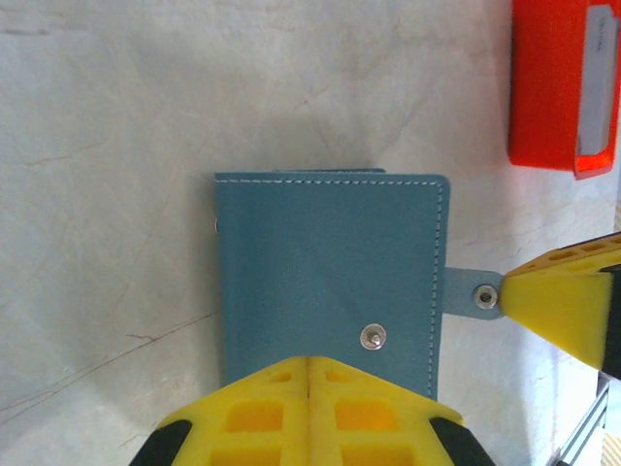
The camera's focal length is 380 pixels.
(1) Give me the range from the camera to the red tray at (543, 87). I need it in mm. Digits only.
Solution: 222
(2) closer to camera: the spot at pixel (498, 336) or the spot at pixel (462, 49)?
Solution: spot at pixel (462, 49)
(3) what's the gap in depth from the spot at pixel (427, 421) to the spot at pixel (144, 160)
I need it in mm. Digits only.
Solution: 40
(4) farther from camera: the spot at pixel (305, 373) than the spot at pixel (175, 219)? True or false?
Solution: false
(5) Compute the depth of the spot at pixel (85, 204) in camera coordinates. I need it in mm. Digits only.
Solution: 93
